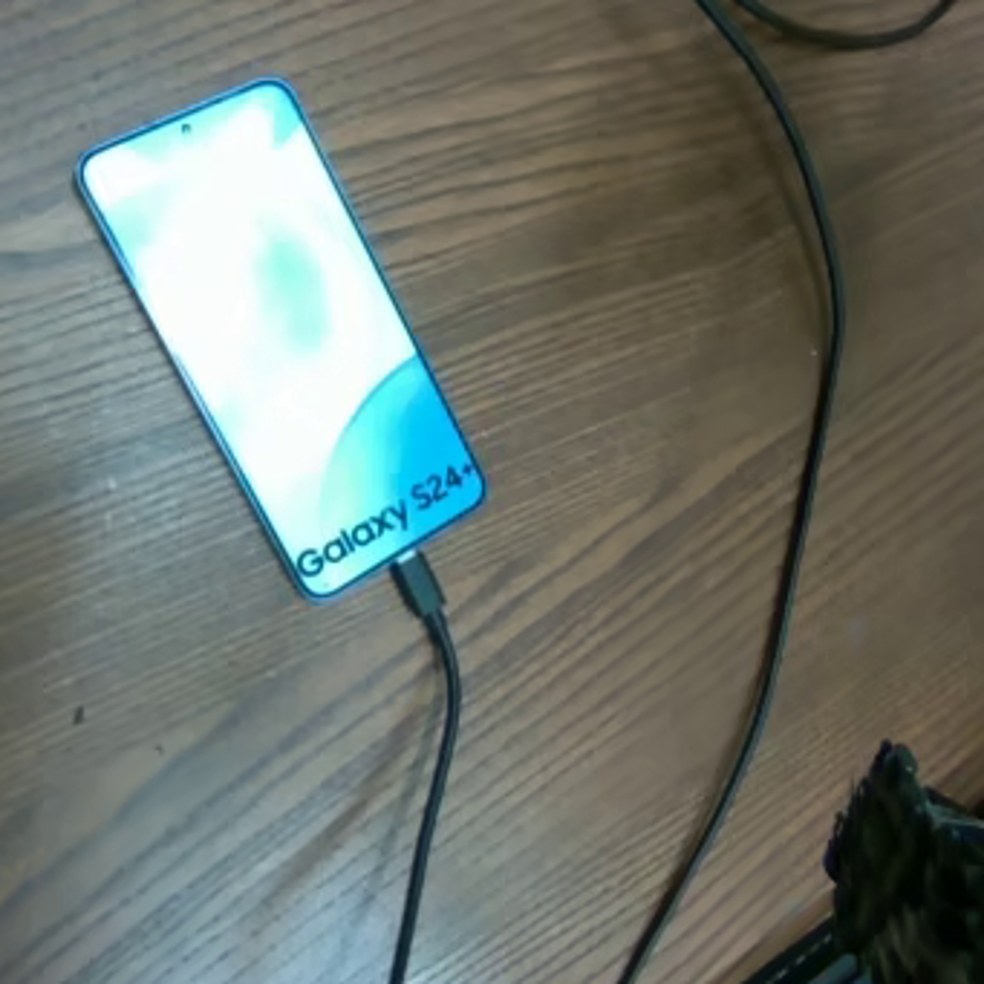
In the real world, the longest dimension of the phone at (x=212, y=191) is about 16 cm.
